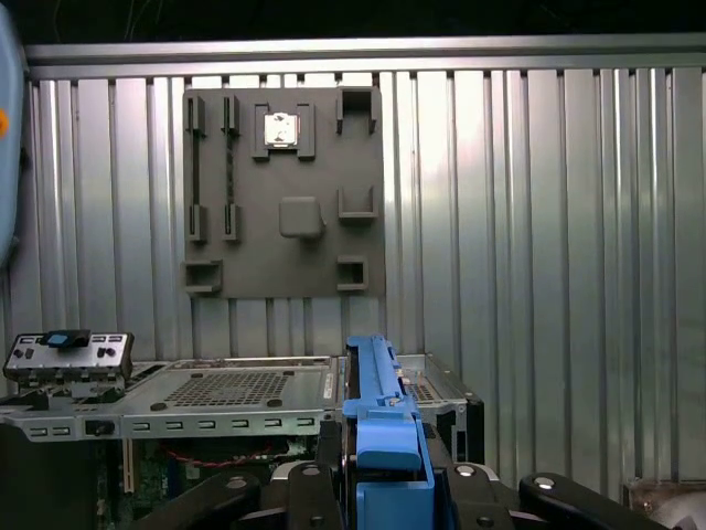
[request] Quick check: how far is the point at [186, 347] from the point at [64, 122], in cm? Round it. Number only.
[reply] 27
[request] Quick check: how far is the point at [226, 167] from the point at [23, 483], in cm? Round it. Number only.
[reply] 31
[request] Quick check: how far is the point at [116, 340] from the point at [419, 383], in cm? Round it. Number only.
[reply] 25
[request] Which one is more distant from the lens: the point at [51, 373] or the point at [64, 122]?
[reply] point at [64, 122]
[request] Which one is farther, camera-wise: the point at [226, 167] or the point at [116, 340]?
[reply] point at [226, 167]
[request] Which sits in front relative to the camera, the point at [23, 483] or the point at [186, 347]?
[reply] point at [23, 483]
